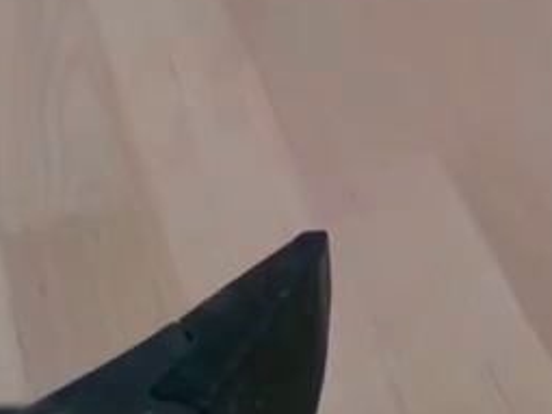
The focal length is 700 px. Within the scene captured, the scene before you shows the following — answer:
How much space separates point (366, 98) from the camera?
9.81 inches

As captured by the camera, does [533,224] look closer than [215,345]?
No

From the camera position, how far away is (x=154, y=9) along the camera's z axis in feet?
0.906

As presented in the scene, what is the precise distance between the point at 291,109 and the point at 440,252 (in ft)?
0.242

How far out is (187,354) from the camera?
0.072 m

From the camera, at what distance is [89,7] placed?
0.279 meters

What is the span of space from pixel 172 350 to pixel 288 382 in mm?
18

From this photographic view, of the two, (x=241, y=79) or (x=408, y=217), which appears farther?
(x=241, y=79)

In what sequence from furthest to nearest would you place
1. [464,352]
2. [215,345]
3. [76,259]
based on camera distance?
[76,259] → [464,352] → [215,345]

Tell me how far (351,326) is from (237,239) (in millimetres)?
46

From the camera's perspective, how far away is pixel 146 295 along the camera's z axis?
0.732 feet

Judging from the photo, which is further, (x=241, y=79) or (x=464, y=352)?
(x=241, y=79)

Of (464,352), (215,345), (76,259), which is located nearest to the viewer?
(215,345)

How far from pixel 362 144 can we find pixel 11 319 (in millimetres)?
119

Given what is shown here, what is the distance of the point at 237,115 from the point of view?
0.250 m

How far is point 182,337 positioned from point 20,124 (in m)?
0.200

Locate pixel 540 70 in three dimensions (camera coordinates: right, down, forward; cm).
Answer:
(9.9, -5.1, 24.9)

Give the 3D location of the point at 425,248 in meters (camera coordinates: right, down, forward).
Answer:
(0.048, 0.013, 0.221)

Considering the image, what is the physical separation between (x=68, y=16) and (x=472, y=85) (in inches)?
6.05

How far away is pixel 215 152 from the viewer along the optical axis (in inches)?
9.60

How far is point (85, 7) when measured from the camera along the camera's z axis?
0.279m

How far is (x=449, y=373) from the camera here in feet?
0.665

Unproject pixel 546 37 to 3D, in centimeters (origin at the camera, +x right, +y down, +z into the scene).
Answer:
(10.4, -6.5, 25.5)
